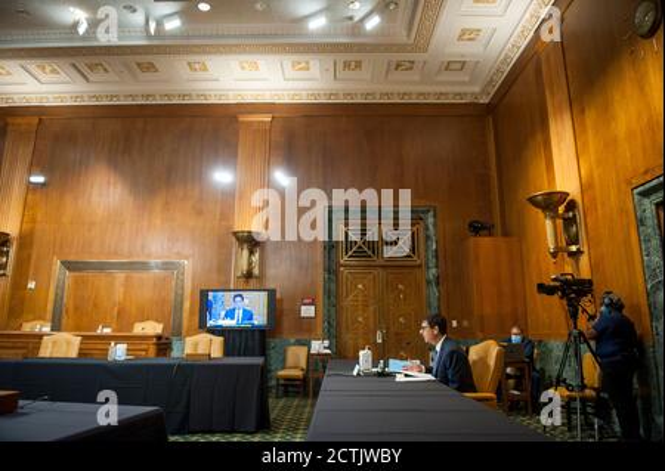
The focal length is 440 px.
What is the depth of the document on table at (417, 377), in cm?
328.1
